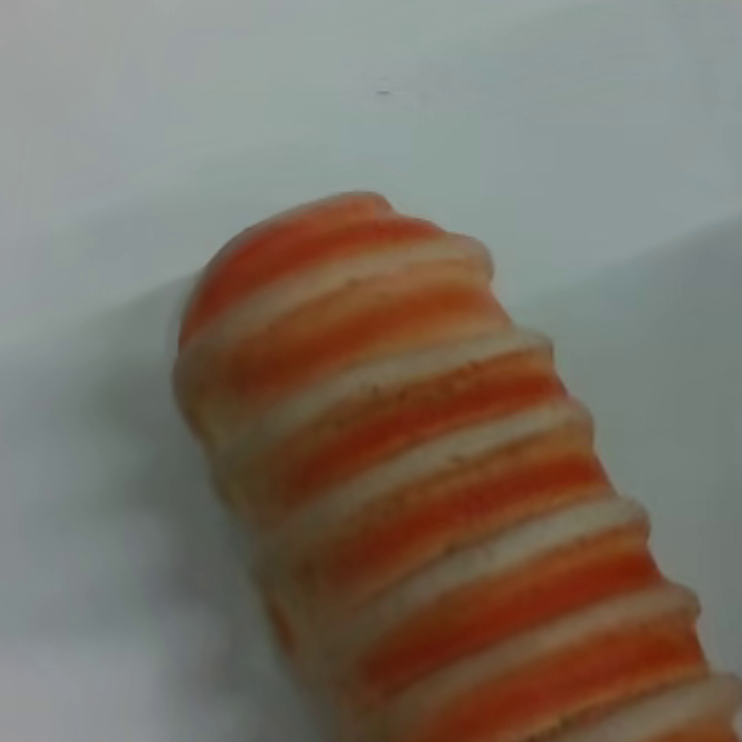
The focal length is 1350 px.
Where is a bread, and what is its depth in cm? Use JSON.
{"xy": [484, 629], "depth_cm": 19.6}
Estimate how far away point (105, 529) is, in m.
0.246
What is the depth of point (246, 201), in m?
0.273
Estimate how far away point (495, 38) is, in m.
0.290
